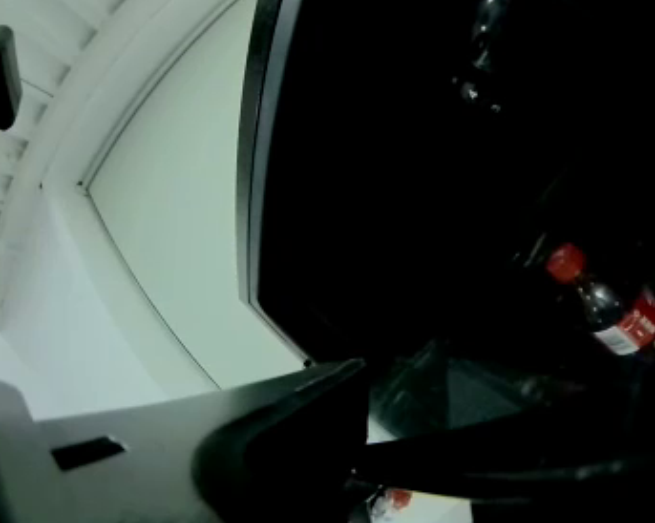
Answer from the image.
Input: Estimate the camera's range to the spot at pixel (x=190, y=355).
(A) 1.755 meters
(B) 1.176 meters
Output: B
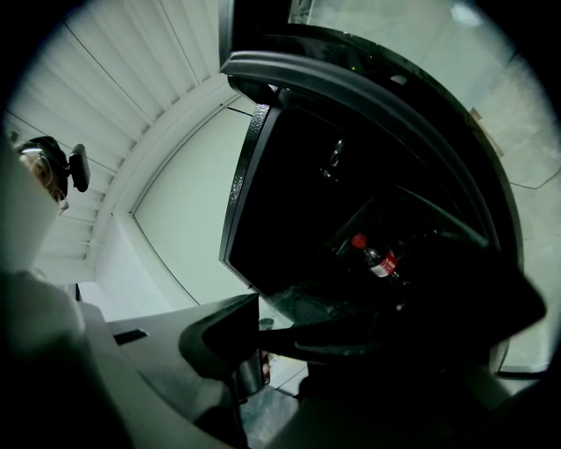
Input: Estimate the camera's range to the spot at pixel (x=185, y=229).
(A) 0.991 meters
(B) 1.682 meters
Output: A
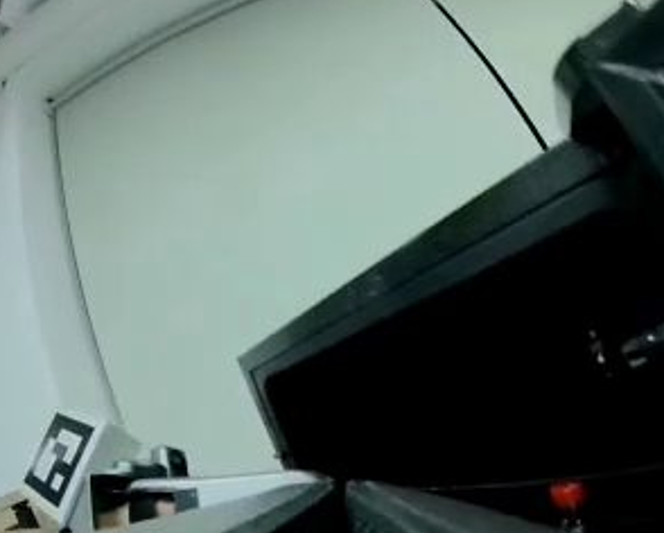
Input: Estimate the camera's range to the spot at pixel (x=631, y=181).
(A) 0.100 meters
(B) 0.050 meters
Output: A
